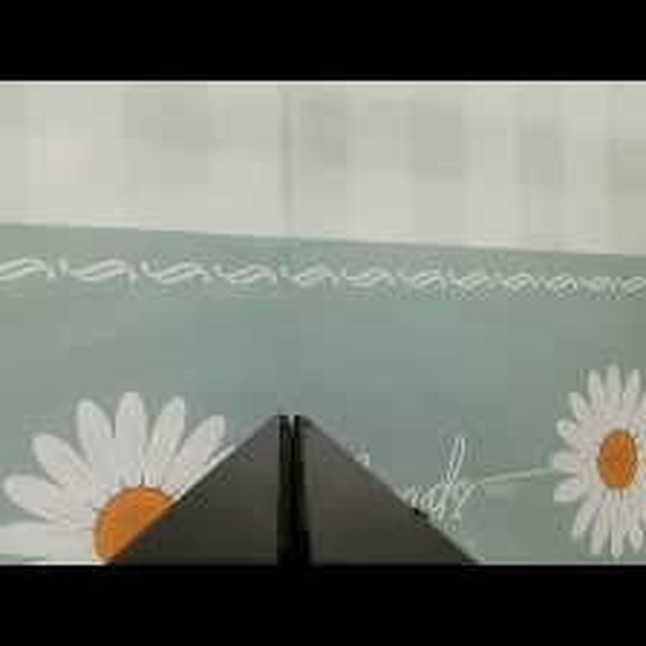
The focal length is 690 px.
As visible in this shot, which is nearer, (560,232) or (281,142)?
(281,142)

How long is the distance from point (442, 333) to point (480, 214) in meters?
0.075

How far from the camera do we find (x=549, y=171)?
1.403 ft

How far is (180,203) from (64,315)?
7.3 centimetres

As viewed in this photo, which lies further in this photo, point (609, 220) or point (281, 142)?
point (609, 220)

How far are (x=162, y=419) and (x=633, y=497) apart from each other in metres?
0.322

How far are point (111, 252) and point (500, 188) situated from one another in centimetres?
23.2

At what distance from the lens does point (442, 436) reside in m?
0.383

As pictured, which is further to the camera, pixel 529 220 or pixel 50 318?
pixel 529 220

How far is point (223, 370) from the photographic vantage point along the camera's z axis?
325 millimetres

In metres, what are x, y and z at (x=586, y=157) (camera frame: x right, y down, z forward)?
(0.183, -0.113, 0.443)

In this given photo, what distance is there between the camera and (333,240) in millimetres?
356

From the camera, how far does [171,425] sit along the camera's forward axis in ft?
1.026

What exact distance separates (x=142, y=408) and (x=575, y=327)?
276 mm

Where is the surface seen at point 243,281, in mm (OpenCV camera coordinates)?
(-27, -25, 332)

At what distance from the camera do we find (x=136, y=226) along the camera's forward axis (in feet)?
1.015

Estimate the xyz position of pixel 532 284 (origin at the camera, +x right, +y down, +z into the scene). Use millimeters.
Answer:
(140, -30, 419)

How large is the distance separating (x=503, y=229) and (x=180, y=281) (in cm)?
20.1

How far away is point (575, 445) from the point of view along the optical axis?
43.1 cm

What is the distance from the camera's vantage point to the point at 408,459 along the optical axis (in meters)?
0.372

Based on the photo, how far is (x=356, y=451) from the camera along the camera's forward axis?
357mm
